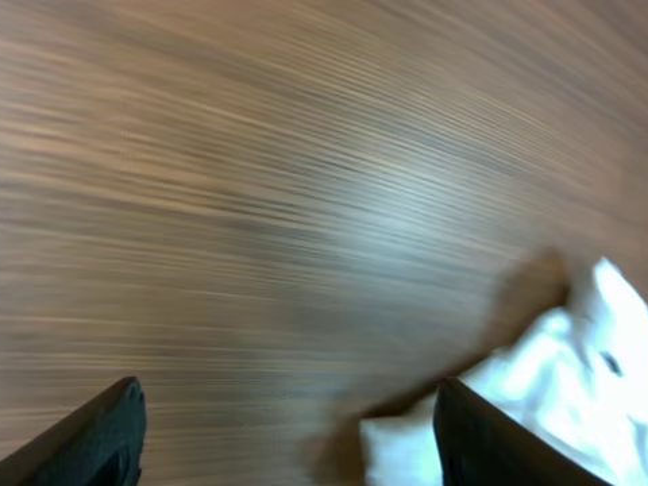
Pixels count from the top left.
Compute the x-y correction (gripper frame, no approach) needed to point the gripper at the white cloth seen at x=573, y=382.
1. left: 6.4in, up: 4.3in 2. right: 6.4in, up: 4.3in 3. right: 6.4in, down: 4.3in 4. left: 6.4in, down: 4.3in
3. right: 6.4in, down: 4.3in
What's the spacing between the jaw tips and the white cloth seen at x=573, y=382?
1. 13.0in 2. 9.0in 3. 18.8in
2. 9.0in
